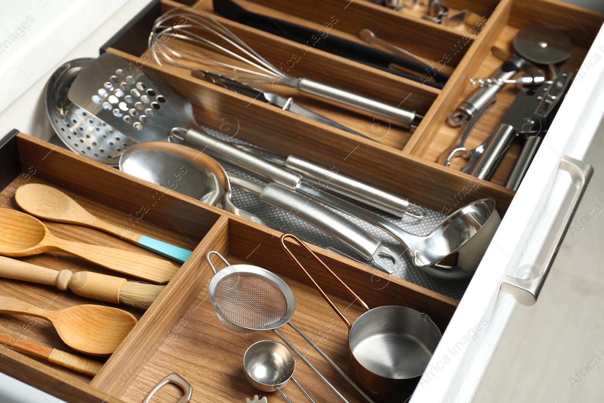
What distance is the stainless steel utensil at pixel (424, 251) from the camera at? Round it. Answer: Around 28 in.
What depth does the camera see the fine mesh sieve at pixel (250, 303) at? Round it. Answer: Around 26 in.
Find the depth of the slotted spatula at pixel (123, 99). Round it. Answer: Around 30 in.
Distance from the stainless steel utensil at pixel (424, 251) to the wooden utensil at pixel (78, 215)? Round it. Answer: Around 12 in.
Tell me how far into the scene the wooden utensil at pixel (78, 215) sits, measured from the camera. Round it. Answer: Around 28 in.
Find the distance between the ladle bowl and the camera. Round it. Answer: Around 27 in.
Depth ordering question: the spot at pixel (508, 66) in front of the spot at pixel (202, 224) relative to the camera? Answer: No.
